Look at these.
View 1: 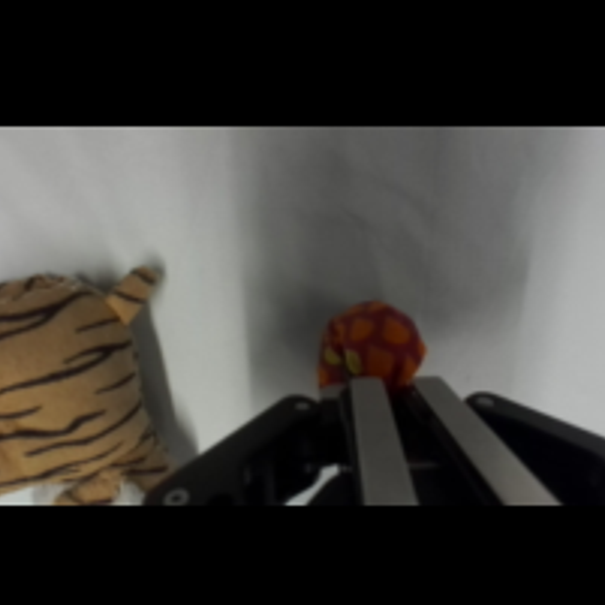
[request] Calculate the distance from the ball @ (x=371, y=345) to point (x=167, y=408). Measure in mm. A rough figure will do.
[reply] 110 mm
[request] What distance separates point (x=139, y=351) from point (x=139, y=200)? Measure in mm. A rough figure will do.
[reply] 69 mm
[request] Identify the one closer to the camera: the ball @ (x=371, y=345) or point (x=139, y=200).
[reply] The ball @ (x=371, y=345)
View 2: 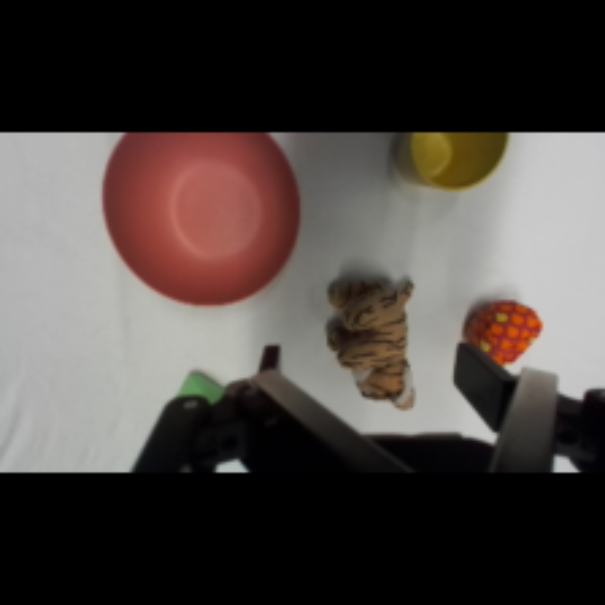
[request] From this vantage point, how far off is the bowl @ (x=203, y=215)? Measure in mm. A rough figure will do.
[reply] 338 mm
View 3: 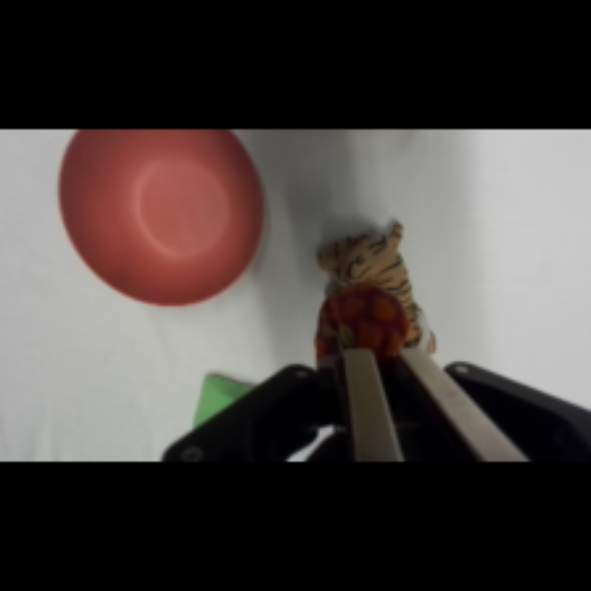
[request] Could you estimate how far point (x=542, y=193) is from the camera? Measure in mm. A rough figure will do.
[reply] 324 mm
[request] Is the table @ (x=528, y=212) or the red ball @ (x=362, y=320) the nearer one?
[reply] The red ball
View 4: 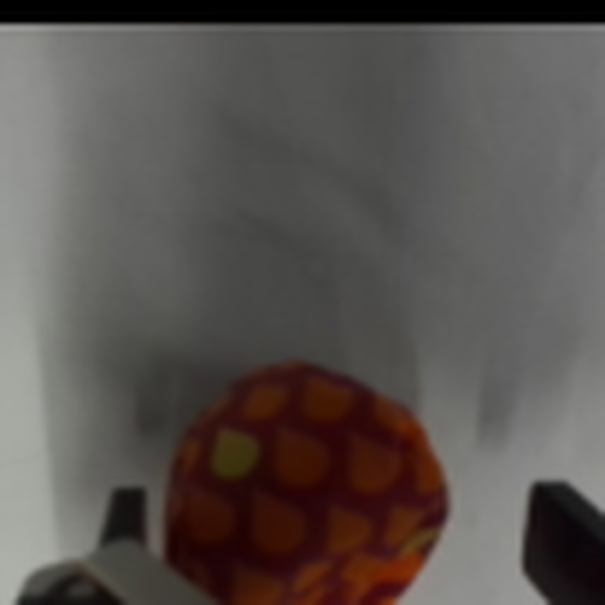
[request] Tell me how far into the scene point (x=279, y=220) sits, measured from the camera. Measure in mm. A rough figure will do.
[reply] 169 mm
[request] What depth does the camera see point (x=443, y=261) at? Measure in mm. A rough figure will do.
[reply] 176 mm
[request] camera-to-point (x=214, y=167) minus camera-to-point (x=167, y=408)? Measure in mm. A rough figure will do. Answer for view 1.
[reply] -24 mm
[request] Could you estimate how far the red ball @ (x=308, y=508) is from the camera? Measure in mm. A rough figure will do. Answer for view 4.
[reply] 126 mm
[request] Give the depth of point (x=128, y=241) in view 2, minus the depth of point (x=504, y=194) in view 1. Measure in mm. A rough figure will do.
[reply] 143 mm
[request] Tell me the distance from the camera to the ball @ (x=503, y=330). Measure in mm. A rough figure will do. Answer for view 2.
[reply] 318 mm
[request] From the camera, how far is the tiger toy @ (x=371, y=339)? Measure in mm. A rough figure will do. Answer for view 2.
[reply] 312 mm
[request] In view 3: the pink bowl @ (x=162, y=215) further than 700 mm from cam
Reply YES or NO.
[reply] NO
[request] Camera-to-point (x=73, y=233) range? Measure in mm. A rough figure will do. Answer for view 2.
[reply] 344 mm
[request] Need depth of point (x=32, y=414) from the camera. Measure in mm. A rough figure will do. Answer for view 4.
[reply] 165 mm
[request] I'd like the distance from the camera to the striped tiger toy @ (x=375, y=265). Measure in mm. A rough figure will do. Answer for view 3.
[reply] 279 mm
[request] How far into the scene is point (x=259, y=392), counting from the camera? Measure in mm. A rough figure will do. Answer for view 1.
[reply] 176 mm
